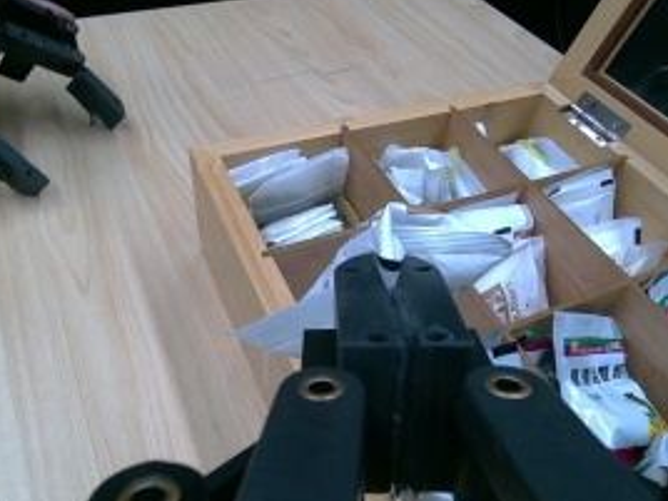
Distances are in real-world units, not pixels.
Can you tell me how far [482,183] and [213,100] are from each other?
0.759 feet

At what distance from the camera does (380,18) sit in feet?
1.816

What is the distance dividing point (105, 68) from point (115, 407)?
30.4 centimetres

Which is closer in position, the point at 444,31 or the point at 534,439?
the point at 534,439

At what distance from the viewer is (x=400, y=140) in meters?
0.308

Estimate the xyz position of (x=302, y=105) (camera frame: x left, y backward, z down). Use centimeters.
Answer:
(2.4, -43.2, -11.4)

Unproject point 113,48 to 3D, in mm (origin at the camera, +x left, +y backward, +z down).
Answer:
(188, -466, -173)

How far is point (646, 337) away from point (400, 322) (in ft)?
0.618

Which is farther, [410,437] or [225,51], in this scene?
[225,51]

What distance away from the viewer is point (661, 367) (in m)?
0.225

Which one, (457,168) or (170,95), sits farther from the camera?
(170,95)

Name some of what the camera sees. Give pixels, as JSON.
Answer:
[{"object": "white sachet", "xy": [459, 238]}]

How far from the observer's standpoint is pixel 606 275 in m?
0.240

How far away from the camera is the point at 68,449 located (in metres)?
0.235

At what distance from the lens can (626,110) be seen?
30.6 cm

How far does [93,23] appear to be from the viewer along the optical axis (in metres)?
0.491

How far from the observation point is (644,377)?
0.765 feet
